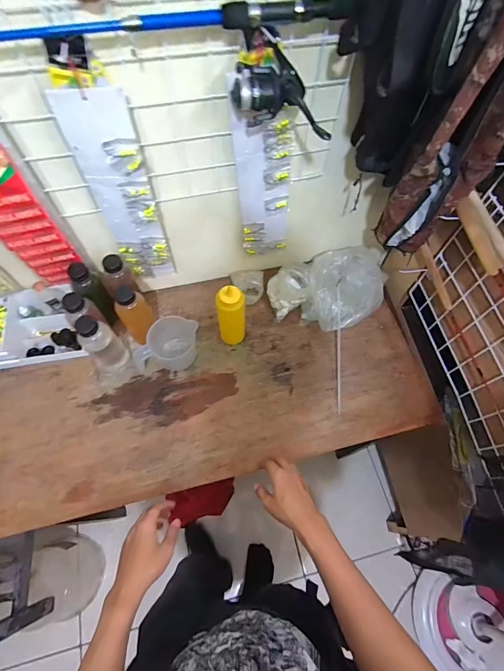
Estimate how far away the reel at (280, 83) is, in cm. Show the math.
Edges: (263, 26), (324, 140)
Actual size ≈ 17.8 cm
Size in pixels = √((324 − 263)² + (140 − 26)²) = 129 px
Focal length ≈ 340 px
Depth = focal length × actual size / size in pixels = 340 × 17.8 / 129 = 46.9 cm
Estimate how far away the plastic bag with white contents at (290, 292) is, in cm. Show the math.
Edges: (282, 267), (282, 319)
Actual size ≈ 13.3 cm
Size in pixels = 319 − 267 = 52 px
Depth = focal length × actual size / size in pixels = 340 × 13.3 / 52 = 87.0 cm
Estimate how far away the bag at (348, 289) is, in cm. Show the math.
Edges: (344, 248), (344, 329)
Actual size ≈ 20.0 cm
Size in pixels = 329 − 248 = 81 px
Depth = focal length × actual size / size in pixels = 340 × 20.0 / 81 = 84.0 cm
